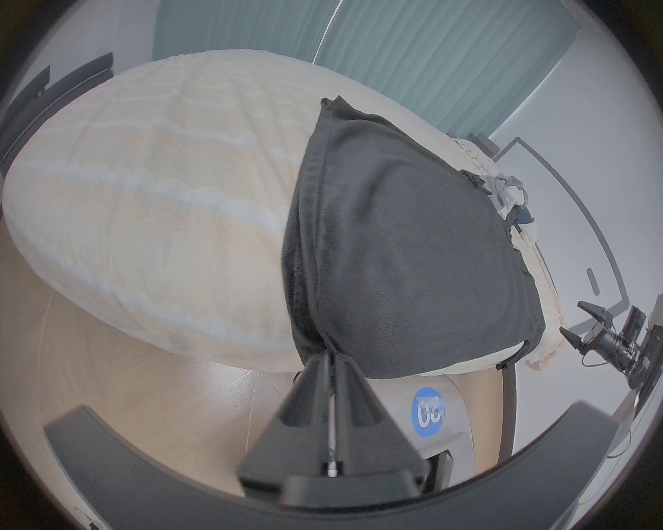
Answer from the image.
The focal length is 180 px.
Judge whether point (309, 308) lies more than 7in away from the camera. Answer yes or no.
No.
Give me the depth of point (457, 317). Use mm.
I'd estimate 137mm.
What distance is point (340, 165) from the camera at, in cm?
Roughly 16.2cm.
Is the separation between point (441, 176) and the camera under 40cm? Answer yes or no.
Yes.
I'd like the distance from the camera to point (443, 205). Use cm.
It's roughly 22.0cm from the lens.
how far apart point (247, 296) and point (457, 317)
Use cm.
Approximately 16.8cm.
